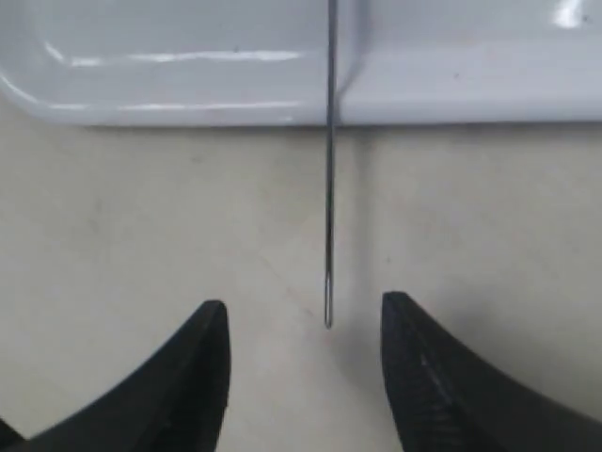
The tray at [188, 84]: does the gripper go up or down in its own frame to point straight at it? up
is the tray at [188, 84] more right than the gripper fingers nope
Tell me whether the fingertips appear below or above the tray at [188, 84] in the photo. below
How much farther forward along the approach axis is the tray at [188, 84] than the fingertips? 1.8 in
